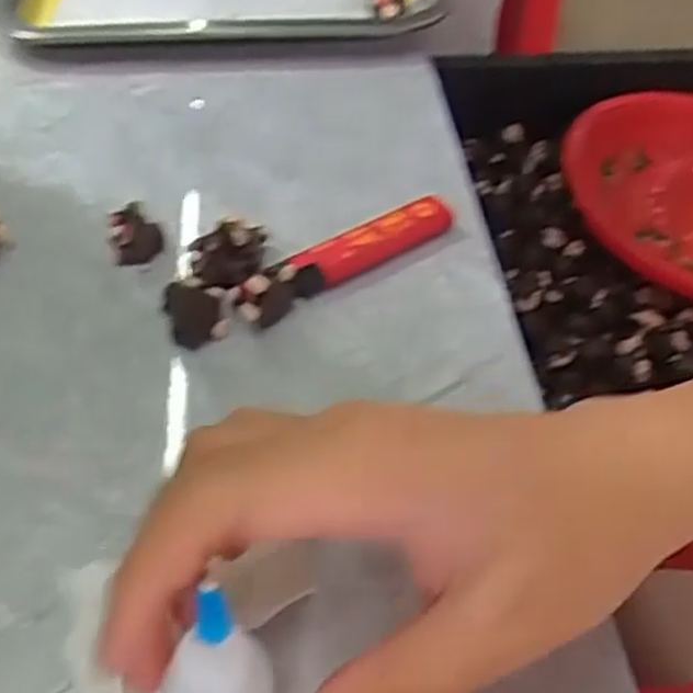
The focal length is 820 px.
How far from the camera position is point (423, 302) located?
32.9cm

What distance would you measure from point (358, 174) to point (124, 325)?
5.40 inches

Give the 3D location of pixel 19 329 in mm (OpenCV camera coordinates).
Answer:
(-130, -6, 310)

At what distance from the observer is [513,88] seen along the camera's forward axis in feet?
2.413

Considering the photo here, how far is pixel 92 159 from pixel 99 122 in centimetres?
3.1

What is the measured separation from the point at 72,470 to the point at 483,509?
14.9cm

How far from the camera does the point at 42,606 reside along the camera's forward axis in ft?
0.753

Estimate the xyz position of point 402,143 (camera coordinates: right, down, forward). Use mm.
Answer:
(25, -97, 405)

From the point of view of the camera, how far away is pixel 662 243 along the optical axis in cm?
65.6

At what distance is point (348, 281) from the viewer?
1.095ft

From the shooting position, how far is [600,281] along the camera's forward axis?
64.3 cm

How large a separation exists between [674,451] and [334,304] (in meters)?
0.147

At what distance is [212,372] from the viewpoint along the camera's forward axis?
0.300 metres

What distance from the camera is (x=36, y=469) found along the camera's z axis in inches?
10.34

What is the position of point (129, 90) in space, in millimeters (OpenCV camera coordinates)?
(-116, -134, 430)

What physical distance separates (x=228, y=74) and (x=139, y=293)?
0.176 metres

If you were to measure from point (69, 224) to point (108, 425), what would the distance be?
0.120 m

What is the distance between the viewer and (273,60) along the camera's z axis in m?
0.461
